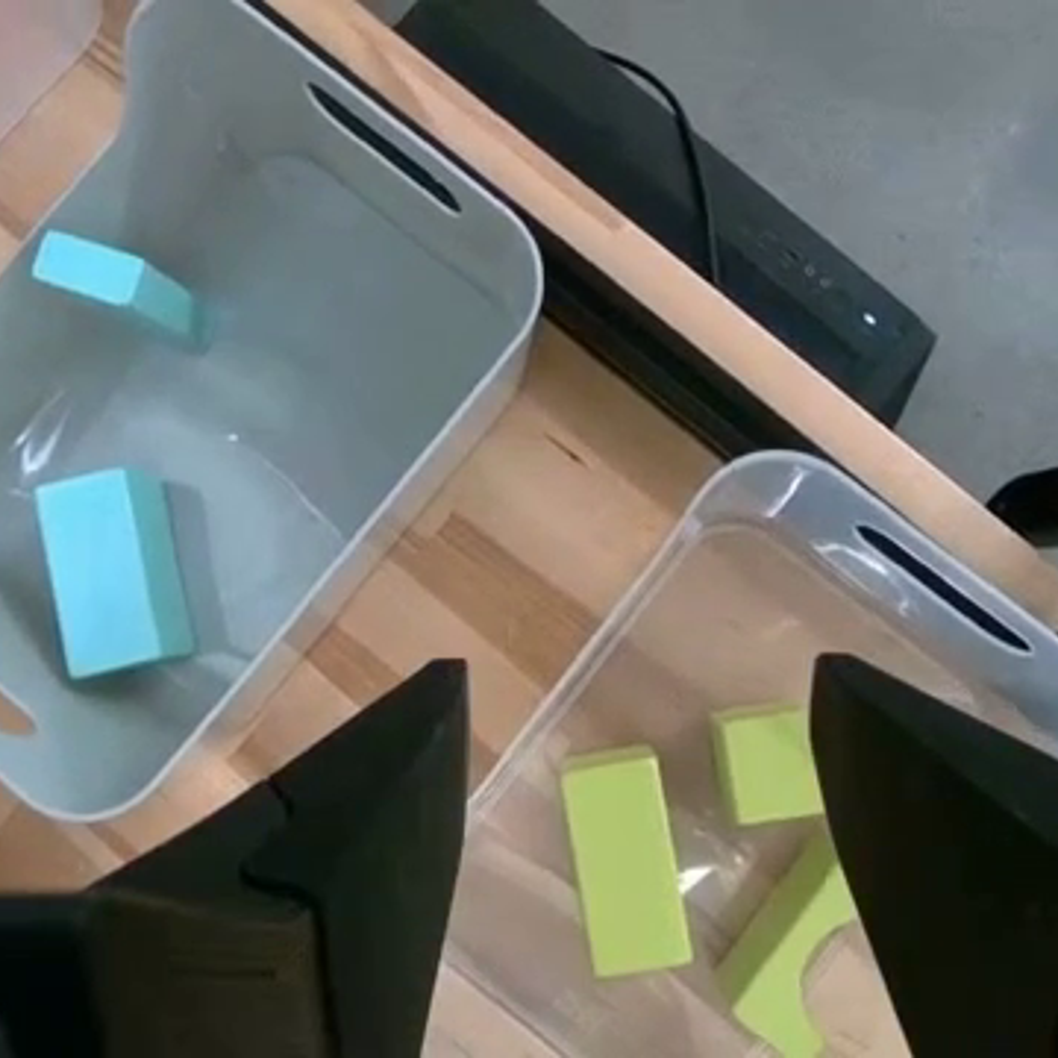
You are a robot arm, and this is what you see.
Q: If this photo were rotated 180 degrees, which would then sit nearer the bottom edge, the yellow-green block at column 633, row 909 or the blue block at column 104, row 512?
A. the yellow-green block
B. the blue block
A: B.
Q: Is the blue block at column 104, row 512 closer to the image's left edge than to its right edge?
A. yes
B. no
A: A.
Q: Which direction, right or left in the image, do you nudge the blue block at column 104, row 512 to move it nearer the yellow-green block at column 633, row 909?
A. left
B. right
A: B.
